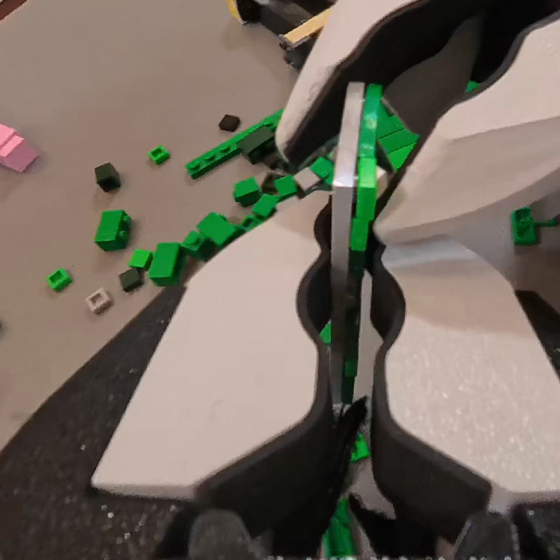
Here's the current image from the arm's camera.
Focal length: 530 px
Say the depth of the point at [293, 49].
248 millimetres
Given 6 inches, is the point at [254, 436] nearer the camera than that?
yes
